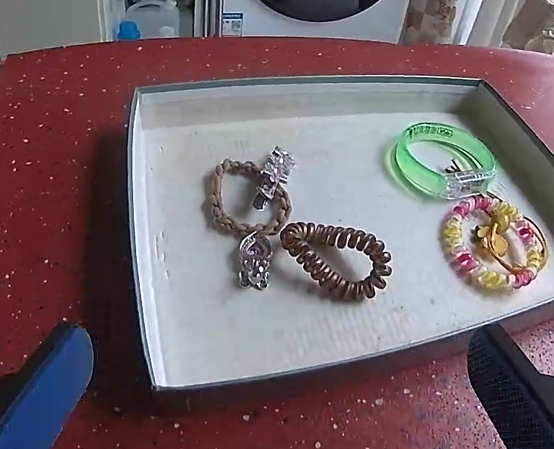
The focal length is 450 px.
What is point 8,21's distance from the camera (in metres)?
0.777

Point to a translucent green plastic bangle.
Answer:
[437,160]

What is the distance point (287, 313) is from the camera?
0.744 ft

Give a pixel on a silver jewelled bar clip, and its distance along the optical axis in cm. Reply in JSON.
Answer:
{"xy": [271, 175], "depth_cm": 27.3}

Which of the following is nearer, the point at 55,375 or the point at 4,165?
the point at 55,375

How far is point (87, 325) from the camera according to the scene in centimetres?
21.4

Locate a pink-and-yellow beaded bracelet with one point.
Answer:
[492, 245]

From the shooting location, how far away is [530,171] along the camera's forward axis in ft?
1.034

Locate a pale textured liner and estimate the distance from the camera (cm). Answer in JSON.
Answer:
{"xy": [421, 270], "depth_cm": 25.2}

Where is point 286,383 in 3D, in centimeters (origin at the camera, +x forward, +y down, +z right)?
(18.0, 6.6, 0.4)

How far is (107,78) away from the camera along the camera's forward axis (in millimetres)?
361

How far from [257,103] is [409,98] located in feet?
0.419

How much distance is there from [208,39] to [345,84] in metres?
0.167

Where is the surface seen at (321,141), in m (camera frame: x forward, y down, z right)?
(0.320, -0.059, 0.032)

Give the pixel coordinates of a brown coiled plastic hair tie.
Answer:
(338, 261)

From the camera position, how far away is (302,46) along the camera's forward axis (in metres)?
0.428

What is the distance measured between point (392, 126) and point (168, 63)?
8.12 inches

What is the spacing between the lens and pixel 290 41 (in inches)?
17.02

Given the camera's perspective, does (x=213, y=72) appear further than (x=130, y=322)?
Yes

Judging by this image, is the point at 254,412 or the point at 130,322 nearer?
the point at 254,412

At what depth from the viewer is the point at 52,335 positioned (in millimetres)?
99

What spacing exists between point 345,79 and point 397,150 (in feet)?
0.223
